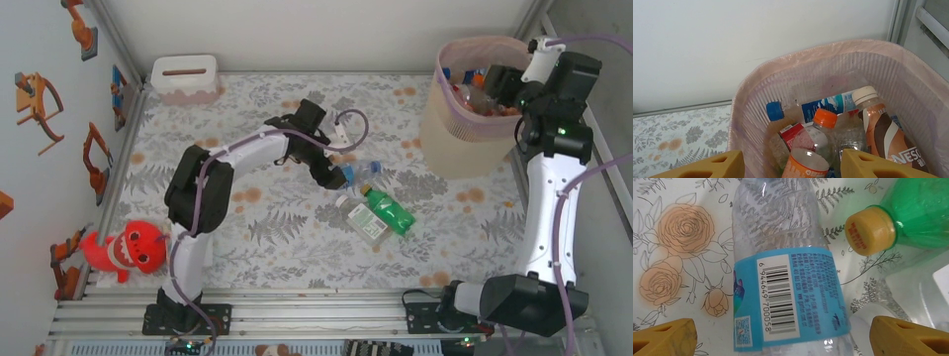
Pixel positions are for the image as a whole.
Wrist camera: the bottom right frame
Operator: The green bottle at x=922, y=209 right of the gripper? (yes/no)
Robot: yes
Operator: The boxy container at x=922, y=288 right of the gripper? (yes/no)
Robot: yes
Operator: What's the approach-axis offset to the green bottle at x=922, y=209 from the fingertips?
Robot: 5.8 centimetres
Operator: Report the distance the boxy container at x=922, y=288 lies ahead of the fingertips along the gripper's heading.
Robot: 4.2 centimetres
